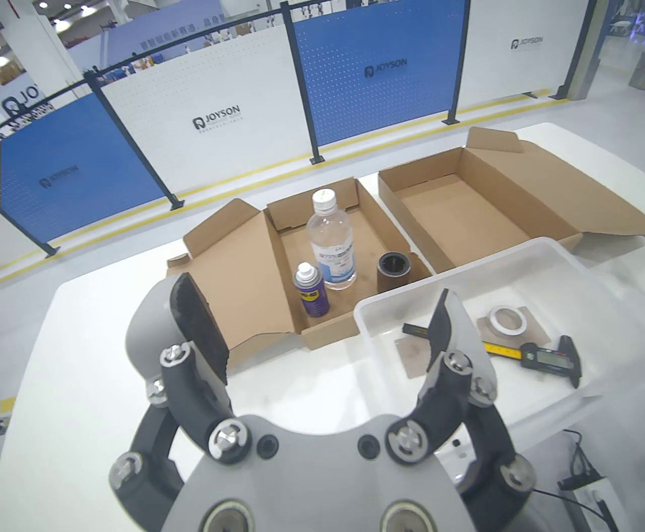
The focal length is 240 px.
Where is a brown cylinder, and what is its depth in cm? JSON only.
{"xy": [393, 268], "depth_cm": 39.1}
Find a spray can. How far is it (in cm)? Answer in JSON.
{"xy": [308, 279], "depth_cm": 34.6}
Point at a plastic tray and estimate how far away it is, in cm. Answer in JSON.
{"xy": [536, 274], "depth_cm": 35.0}
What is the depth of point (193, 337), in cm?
9.7
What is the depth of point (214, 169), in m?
2.31
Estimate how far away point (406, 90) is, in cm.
214.7
